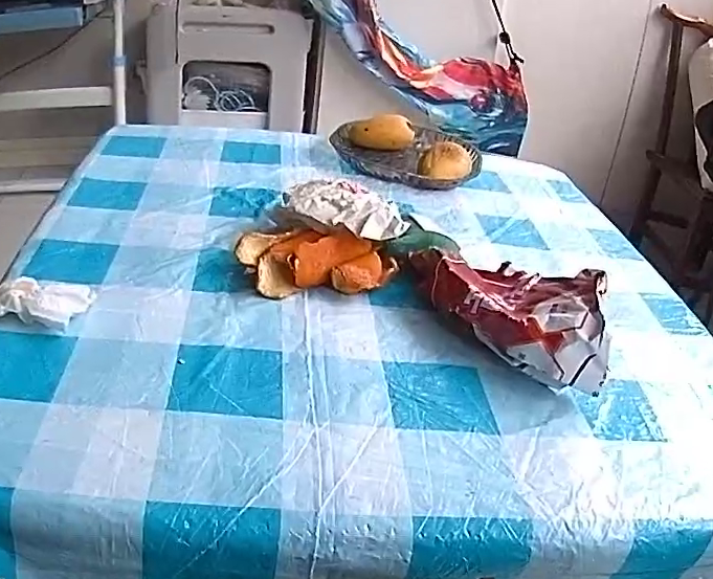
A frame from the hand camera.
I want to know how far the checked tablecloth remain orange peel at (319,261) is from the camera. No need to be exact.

40 centimeters

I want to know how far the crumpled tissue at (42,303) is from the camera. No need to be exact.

32 centimeters

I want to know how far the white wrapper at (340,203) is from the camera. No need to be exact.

42 centimeters

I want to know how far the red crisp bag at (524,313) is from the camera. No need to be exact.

36 centimeters

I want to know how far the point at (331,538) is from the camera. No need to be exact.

24 centimeters

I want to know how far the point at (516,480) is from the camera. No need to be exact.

28 centimeters

